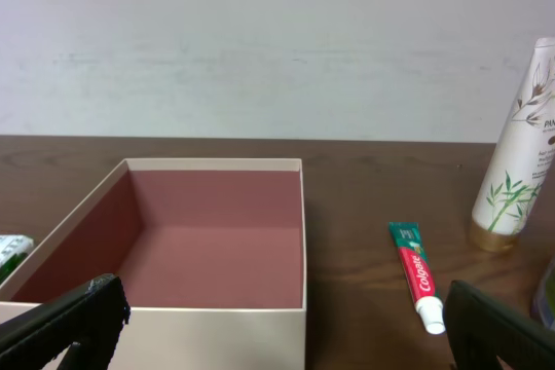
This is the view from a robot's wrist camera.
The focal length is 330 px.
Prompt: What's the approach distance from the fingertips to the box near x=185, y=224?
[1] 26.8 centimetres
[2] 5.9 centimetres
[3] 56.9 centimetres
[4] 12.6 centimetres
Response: [1] 26.8 centimetres

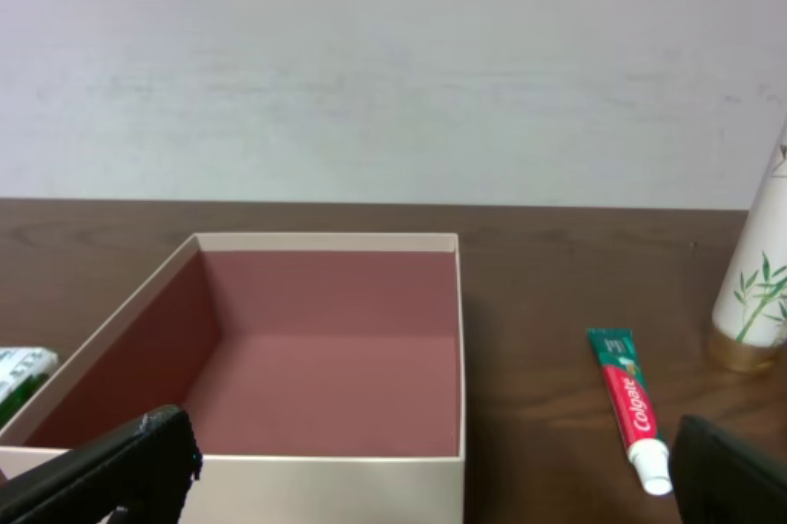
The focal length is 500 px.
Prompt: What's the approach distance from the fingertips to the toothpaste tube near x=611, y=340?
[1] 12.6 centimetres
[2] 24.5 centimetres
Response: [2] 24.5 centimetres

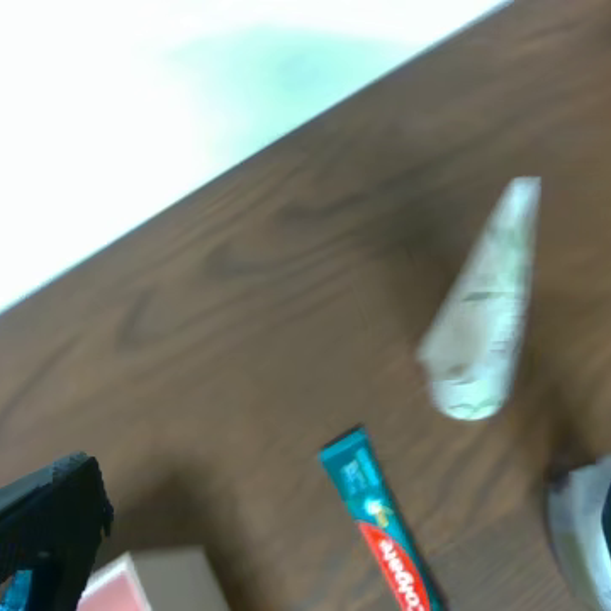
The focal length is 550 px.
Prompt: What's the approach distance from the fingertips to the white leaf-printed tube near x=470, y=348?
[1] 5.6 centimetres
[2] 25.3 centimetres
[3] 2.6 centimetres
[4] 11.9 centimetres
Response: [4] 11.9 centimetres

